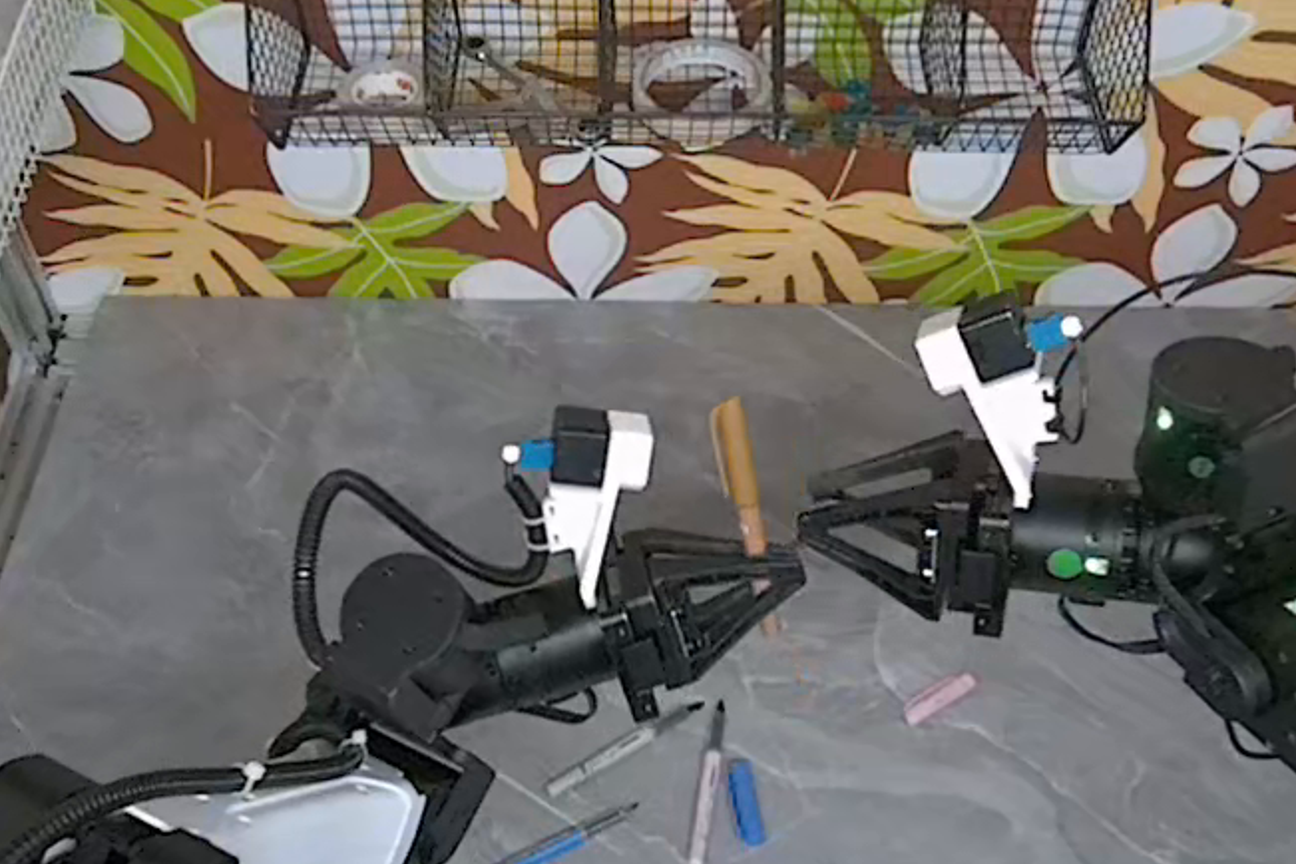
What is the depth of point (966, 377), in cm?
65.1
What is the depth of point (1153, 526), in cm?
65.1
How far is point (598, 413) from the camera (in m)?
0.698
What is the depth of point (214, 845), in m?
0.517
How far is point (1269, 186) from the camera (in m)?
1.160
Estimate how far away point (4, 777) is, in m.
0.508
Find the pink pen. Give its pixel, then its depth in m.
(705, 831), 0.940 m
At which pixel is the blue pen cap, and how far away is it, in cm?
(743, 781), 96.3 cm
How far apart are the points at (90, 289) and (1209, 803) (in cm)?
97.2
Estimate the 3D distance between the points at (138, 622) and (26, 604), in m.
0.086
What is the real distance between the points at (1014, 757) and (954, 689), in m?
0.060
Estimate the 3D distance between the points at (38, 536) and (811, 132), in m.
0.648
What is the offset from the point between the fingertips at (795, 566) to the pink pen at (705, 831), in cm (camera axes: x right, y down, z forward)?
-3.9, 18.4, 20.2
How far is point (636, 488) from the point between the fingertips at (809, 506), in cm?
8.9
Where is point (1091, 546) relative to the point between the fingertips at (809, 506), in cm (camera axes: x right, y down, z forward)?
12.1, 1.7, -6.2
